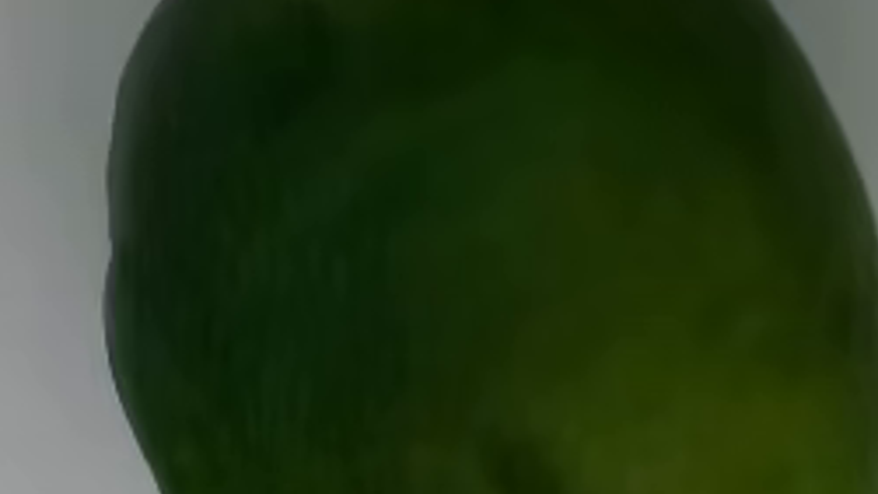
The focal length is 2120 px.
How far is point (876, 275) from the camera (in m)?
0.19
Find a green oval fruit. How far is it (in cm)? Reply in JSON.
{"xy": [505, 317], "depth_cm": 15.7}
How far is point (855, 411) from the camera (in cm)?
17.5
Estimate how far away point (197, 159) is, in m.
0.17
